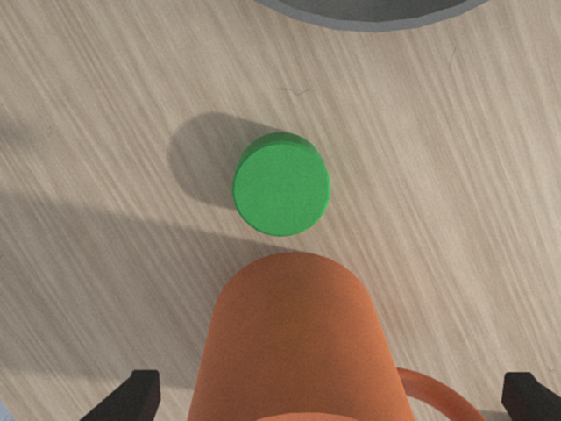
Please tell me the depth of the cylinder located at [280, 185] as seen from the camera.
About 7.6 inches.

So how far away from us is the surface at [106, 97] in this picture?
About 8.1 inches.

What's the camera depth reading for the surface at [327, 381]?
About 5.5 inches.

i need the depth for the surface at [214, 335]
About 7.4 inches.

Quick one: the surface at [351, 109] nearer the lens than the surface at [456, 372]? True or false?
True.

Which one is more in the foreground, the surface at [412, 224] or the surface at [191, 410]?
The surface at [191, 410].

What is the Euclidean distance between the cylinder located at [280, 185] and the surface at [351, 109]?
About 1.6 inches.

